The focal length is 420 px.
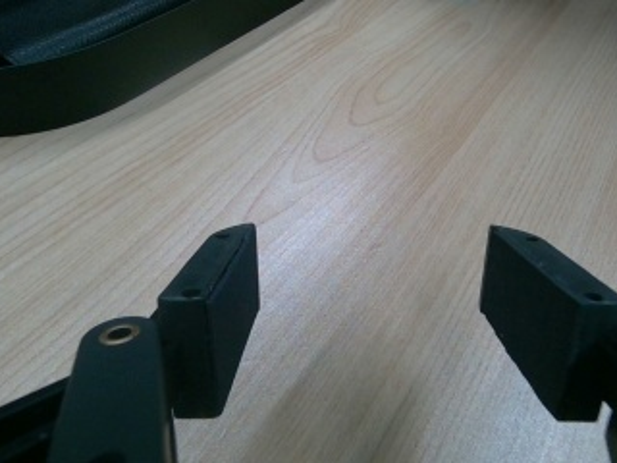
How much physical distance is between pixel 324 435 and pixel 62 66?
17.1cm

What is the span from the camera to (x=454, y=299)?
0.141 m

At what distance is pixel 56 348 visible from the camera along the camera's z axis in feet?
0.432

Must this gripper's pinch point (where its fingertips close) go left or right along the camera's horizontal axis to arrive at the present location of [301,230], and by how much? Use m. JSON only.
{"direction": "left", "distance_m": 0.018}

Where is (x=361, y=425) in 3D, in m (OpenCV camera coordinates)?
(0.015, 0.055, 0.118)

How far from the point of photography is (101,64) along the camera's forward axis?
18.3cm

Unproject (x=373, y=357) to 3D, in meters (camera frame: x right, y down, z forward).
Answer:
(0.020, 0.039, 0.130)

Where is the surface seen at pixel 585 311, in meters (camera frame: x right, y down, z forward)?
(0.045, 0.013, 0.065)

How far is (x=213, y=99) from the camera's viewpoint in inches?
8.08

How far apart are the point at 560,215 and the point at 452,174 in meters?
0.046

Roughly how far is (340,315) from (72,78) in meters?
0.148

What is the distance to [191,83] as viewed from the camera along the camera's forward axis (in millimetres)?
213

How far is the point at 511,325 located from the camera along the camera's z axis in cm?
8.6

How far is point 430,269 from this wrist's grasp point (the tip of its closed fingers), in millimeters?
46

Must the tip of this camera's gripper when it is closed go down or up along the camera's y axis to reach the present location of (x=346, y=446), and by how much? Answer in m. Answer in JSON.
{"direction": "down", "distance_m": 0.052}

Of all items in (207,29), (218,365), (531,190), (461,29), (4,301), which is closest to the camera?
(218,365)

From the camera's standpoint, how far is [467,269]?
14.9 cm

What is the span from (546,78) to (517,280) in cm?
18.7

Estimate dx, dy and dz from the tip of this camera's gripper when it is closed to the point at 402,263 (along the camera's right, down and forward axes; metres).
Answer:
(0.018, 0.004, 0.037)

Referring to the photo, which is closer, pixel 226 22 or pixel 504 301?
pixel 504 301

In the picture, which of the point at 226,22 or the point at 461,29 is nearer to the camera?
the point at 226,22

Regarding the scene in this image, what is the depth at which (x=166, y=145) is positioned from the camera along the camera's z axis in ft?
0.608

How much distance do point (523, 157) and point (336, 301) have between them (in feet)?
0.371

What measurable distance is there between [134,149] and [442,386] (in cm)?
15.4

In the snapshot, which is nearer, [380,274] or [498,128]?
[380,274]

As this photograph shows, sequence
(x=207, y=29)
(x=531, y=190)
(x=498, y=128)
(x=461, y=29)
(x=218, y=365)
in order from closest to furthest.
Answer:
(x=218, y=365) < (x=531, y=190) < (x=498, y=128) < (x=207, y=29) < (x=461, y=29)

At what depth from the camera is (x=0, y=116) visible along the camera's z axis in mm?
180
